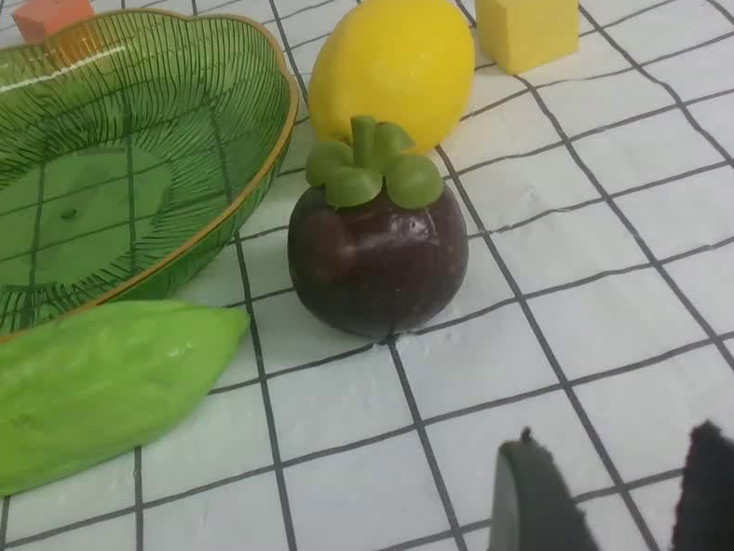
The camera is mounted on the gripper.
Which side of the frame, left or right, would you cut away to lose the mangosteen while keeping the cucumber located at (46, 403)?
right
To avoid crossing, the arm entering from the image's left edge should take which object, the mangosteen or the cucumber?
the cucumber
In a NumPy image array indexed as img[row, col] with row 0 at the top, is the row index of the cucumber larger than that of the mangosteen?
yes
